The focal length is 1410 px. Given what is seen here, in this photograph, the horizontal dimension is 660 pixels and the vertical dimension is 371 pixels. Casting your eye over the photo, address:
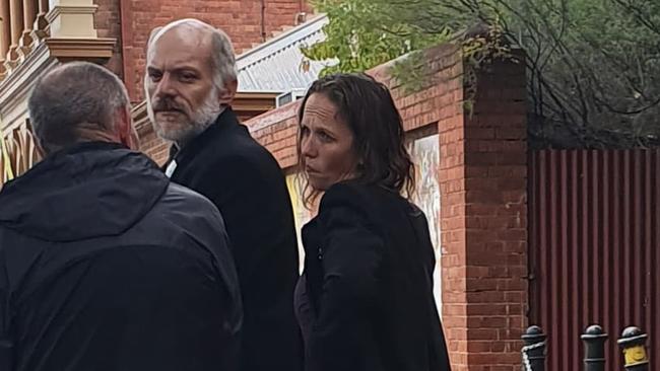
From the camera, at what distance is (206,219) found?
11.6ft

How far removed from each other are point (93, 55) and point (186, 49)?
55.4 feet

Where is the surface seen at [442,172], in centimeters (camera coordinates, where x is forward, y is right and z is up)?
(949, 76, 9)

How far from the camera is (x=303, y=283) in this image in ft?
13.1

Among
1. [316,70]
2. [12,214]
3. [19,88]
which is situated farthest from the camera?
[19,88]

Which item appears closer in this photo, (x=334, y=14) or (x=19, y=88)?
(x=334, y=14)

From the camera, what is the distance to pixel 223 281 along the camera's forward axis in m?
3.53

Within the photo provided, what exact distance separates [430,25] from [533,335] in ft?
8.48

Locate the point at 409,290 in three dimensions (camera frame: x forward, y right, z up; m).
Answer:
(3.89, 0.22, -0.29)

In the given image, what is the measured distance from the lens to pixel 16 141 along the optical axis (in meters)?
24.4

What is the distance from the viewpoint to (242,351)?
4211 mm

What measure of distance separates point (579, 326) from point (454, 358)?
856 millimetres

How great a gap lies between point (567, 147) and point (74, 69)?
6.39 m

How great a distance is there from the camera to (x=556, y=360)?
30.1ft

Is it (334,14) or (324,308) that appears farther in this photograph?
(334,14)

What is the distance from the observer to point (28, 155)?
2219cm

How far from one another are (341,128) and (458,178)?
5228 millimetres

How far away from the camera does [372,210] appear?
3891mm

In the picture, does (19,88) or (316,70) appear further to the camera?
(19,88)

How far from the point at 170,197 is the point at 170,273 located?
0.22 meters

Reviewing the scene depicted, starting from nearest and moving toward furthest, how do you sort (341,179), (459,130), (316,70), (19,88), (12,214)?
1. (12,214)
2. (341,179)
3. (459,130)
4. (316,70)
5. (19,88)

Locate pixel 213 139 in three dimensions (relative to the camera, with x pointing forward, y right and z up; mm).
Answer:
(4387, -362, 144)

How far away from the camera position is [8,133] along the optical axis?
25172mm
